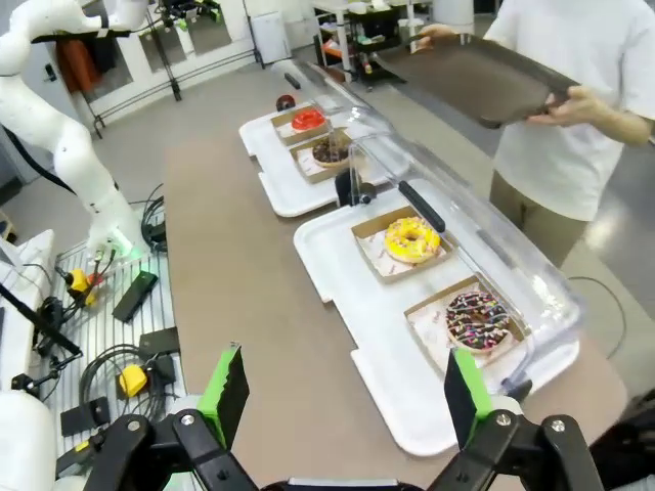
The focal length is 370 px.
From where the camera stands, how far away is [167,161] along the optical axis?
3.313 ft

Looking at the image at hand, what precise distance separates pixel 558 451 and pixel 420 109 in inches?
112.46

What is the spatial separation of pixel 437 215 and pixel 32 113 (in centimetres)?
88.3

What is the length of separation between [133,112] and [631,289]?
486.9 cm

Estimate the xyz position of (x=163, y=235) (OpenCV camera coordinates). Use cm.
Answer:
(-46.6, -5.2, 97.5)

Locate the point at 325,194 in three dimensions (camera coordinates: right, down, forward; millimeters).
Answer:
(-6, -121, 748)

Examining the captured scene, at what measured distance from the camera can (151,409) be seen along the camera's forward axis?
2.128 feet

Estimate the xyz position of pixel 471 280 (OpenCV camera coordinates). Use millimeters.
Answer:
(222, 41, 550)

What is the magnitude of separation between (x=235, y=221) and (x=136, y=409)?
1.500 feet

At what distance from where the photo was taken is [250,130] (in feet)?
3.268

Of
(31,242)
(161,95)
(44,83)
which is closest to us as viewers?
(31,242)

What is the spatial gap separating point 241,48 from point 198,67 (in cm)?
55.2

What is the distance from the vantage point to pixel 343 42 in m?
2.864

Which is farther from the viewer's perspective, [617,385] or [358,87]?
[358,87]

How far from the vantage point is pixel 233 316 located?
611mm

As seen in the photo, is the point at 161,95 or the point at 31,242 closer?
the point at 31,242

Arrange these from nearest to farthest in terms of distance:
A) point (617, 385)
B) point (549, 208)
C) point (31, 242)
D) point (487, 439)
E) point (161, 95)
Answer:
point (487, 439), point (617, 385), point (549, 208), point (31, 242), point (161, 95)

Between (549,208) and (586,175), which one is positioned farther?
(549,208)

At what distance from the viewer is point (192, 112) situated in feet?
10.884

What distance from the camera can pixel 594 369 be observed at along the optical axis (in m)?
0.431

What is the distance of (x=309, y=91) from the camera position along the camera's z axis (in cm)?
72.5

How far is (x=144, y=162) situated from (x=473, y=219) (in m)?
3.063

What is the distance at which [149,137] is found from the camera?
3149mm
